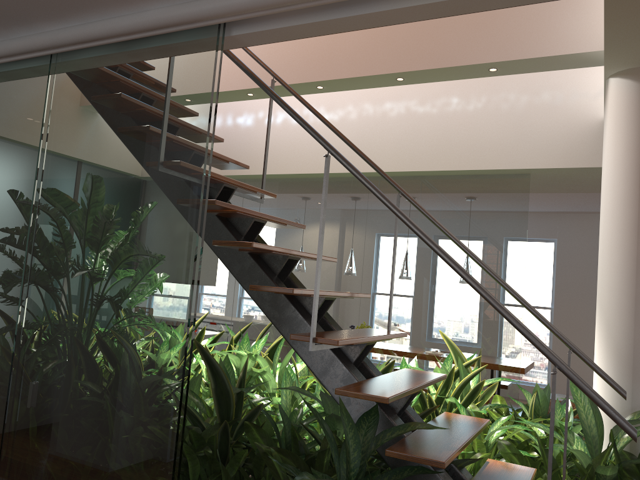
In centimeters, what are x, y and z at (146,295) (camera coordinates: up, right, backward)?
(-20, -64, -204)

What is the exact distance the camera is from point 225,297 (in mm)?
4896

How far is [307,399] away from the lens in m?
2.88

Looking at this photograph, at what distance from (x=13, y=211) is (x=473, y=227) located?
2.90 metres

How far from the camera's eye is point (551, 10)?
3.02m

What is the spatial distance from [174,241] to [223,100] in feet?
8.06

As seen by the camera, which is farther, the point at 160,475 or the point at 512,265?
the point at 512,265

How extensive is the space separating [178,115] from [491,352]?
2.75 m

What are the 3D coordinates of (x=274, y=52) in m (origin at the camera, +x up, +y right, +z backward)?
(1.29, -0.32, -3.83)

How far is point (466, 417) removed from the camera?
2.41 m

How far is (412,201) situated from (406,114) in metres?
1.67

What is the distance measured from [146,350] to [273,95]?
1.07 metres

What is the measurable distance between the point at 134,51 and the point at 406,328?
2.75 meters

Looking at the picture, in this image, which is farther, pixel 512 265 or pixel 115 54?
pixel 512 265

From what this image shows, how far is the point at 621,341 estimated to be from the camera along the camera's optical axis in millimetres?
2644

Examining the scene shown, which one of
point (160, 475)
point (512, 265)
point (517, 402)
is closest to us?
point (160, 475)

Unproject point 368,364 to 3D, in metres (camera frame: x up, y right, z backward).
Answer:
(-0.53, 0.21, -2.37)

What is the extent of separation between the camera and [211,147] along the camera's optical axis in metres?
2.03

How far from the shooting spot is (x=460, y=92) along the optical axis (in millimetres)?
3984

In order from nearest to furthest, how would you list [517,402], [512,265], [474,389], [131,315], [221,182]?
[131,315], [221,182], [474,389], [517,402], [512,265]

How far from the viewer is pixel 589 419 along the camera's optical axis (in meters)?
2.58

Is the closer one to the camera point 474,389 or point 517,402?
point 474,389

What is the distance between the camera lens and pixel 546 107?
370 centimetres
